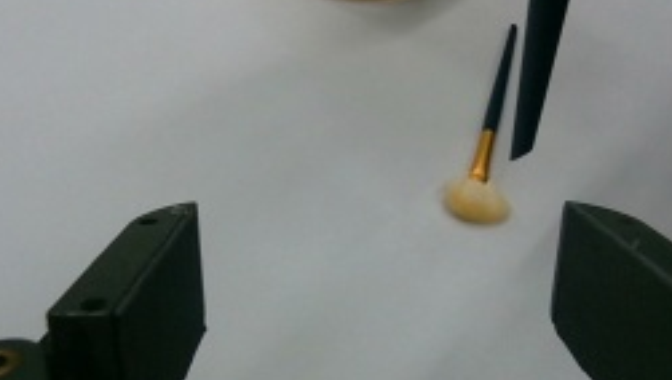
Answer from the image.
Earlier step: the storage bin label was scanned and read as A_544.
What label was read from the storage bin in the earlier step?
A_544

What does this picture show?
A fan-shaped brush with a dark handle and pale bristles lies on a light surface beside a dark tapered object, with two dark gripper jaws in the foreground.

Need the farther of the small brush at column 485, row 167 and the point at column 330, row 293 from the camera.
the small brush at column 485, row 167

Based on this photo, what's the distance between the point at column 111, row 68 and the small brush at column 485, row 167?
19.3 cm

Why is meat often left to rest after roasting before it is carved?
Resting helps the meat keep its juices when it is cut.

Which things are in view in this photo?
a brush, a dark tapered object, gripper jaws, part of a tan object

